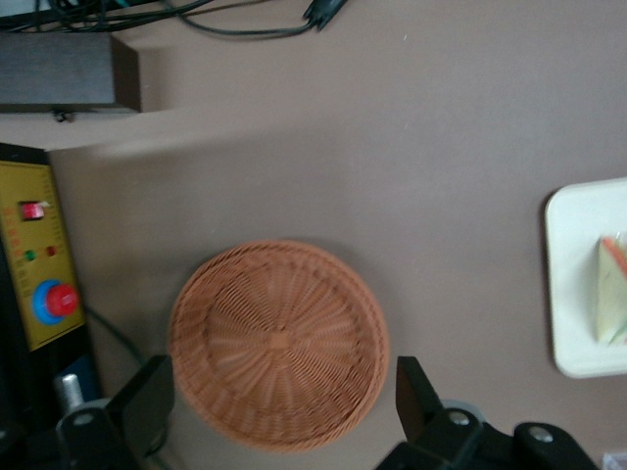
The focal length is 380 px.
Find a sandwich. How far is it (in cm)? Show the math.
Position in the image: (611, 304)
Opposite edges: (611, 237), (611, 343)
Size in the image = 343 - 237 = 106 px
Real size: about 14.8 cm
Depth = focal length * real size / size in the image = 380 * 14.8 / 106 = 53.1 cm
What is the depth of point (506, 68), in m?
0.488
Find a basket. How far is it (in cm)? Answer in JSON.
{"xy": [279, 333], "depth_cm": 53.4}
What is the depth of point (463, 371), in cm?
54.5
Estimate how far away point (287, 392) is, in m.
0.547
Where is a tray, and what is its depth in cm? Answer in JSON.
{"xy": [573, 285], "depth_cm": 51.7}
